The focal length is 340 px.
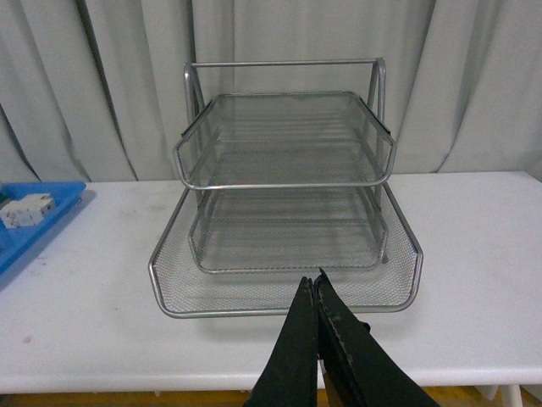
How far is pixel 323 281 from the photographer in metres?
0.094

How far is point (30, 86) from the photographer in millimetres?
616

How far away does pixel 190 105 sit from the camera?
53.2 cm

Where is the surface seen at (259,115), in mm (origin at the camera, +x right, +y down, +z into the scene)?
(-23, -181, 664)

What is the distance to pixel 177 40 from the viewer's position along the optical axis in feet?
1.892

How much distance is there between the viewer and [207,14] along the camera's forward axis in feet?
1.825

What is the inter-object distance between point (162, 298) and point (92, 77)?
0.510 metres

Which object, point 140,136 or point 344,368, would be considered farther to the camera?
point 140,136

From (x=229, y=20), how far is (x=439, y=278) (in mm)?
526

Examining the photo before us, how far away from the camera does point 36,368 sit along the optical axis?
1.216 ft

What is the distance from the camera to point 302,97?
2.116 ft

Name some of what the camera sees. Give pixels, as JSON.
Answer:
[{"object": "rack", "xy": [284, 182]}]

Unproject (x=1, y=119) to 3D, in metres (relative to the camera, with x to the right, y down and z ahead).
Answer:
(-0.532, -0.174, 0.658)

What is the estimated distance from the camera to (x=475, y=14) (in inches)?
21.41

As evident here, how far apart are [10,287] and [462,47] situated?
0.809 meters

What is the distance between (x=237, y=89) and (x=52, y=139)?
39.1 cm

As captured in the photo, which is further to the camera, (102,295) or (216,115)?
(216,115)

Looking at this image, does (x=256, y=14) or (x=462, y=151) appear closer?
(x=256, y=14)
